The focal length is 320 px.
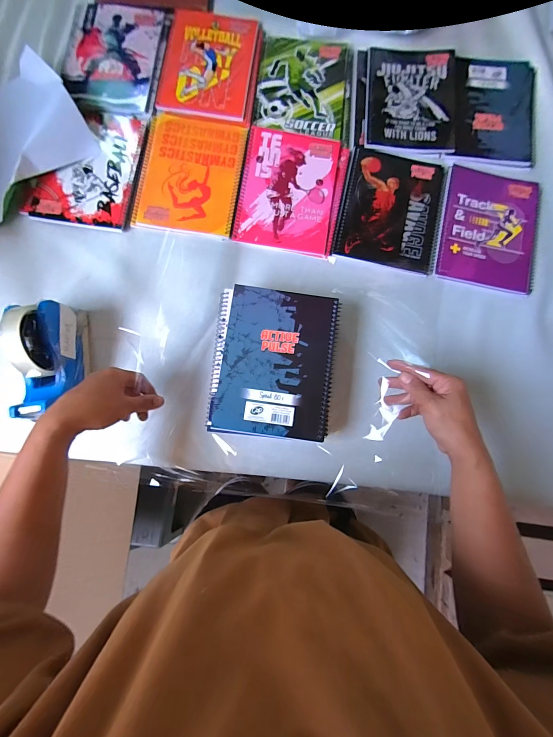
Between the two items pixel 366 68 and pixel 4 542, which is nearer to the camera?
pixel 4 542

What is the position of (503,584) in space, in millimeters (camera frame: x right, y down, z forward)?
(213, 202, 298)

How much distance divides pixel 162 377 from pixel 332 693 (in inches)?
15.20

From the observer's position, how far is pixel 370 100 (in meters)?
0.542

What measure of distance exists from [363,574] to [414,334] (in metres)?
0.351

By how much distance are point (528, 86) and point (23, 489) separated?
3.041 ft

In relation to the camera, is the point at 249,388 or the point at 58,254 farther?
the point at 58,254

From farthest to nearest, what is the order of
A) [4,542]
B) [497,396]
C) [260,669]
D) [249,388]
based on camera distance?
[497,396] → [249,388] → [4,542] → [260,669]

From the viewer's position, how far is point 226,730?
158 millimetres

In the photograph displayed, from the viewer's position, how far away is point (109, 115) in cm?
52.0

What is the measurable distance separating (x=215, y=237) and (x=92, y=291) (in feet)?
0.682

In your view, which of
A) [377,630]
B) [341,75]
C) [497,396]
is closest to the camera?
[377,630]

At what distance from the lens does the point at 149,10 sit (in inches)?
21.91

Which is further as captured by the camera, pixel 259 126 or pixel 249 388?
pixel 259 126

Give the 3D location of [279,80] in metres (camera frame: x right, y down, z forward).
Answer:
(0.006, -0.490, 0.540)

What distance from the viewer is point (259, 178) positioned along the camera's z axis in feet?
1.682

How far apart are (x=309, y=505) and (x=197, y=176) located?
0.565 metres

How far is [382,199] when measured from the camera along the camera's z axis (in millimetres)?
516

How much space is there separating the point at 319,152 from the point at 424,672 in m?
0.627

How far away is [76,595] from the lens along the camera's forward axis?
1.836 feet

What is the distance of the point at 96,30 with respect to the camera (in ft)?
1.789

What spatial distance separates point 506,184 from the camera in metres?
0.523

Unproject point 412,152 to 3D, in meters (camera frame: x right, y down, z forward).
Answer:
(0.225, -0.356, 0.525)
